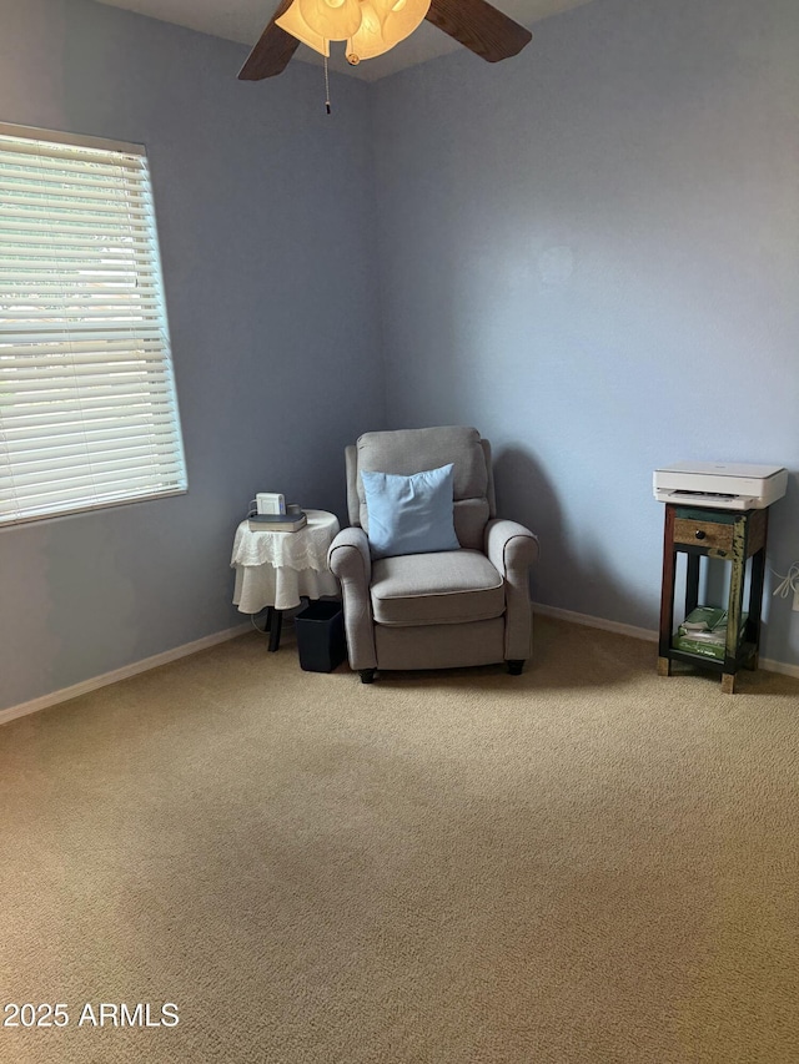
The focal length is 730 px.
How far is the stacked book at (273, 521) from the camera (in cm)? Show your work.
Opposite edges: (248, 526), (307, 520)
Real span ≈ 27.7 cm
Span in pixels = √((307 − 248)² + (526 − 520)²) = 59 px
Distance = focal length × real span ÷ span in pixels = 730 × 27.7 ÷ 59 = 342.7 cm
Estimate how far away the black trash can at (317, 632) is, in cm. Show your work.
Opposite edges: (317, 599), (324, 674)
Real span ≈ 33.6 cm
Span in pixels = √((324 − 317)² + (674 − 599)²) = 75 px
Distance = focal length × real span ÷ span in pixels = 730 × 33.6 ÷ 75 = 327.0 cm
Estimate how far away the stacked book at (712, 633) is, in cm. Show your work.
Opposite edges: (678, 625), (743, 636)
Real span ≈ 27.2 cm
Span in pixels = √((743 − 678)² + (636 − 625)²) = 66 px
Distance = focal length × real span ÷ span in pixels = 730 × 27.2 ÷ 66 = 300.8 cm
